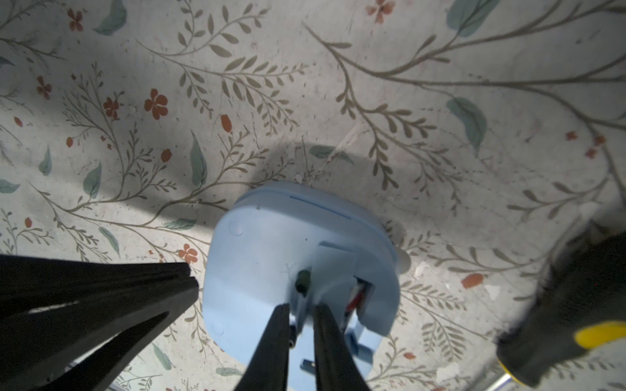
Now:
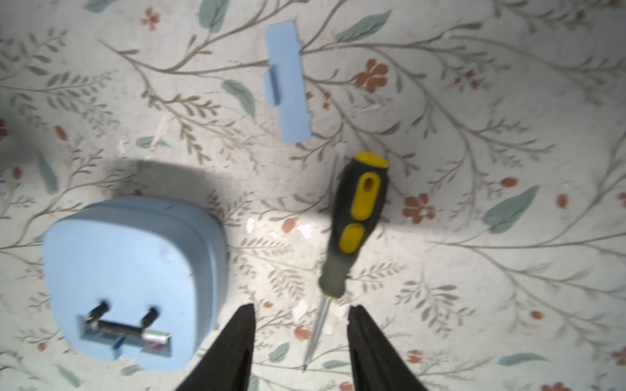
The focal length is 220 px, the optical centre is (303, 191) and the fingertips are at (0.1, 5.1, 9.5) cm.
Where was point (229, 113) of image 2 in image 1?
[445, 138]
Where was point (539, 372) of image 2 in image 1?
out of view
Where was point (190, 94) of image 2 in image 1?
[400, 106]
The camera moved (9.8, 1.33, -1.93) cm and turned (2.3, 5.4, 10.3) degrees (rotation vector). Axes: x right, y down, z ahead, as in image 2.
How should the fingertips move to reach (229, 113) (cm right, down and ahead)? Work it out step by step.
In image 1: (445, 138)
Lens distortion: small
With the camera's turn undone = (445, 138) rotated by (-2.3, -5.4, -10.3) degrees = (406, 129)
Disparity in x = 406 - 229 = 177 px
Pixels from centre = 406 - 303 = 103 px
Depth = (focal length * move right - pixels from centre * move ahead) / disparity = (220 * 9.8 - 103 * (-1.93)) / 177 = (2156 - (-198.79)) / 177 = 2354.79 / 177 = 13.3 cm
Right of the camera: about -4.5 cm
Down from the camera: about -4.4 cm
From the fingertips = (right, down, depth) - fingertips = (-4.5, -4.4, 13.3) - (0.1, 5.1, 9.5) = (-4.6, -9.5, 3.8) cm
Between the fingers? no
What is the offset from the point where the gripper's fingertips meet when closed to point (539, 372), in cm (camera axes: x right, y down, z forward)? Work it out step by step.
In image 1: out of view, so can't triangulate
Depth: about 15.5 cm
Right of the camera: about 16.7 cm
Down from the camera: about 11.9 cm
From the fingertips = (right, down, depth) - fingertips = (16.7, 11.9, 15.5) - (0.1, 5.1, 9.5) = (16.6, 6.8, 6.0) cm
Between the fingers? no
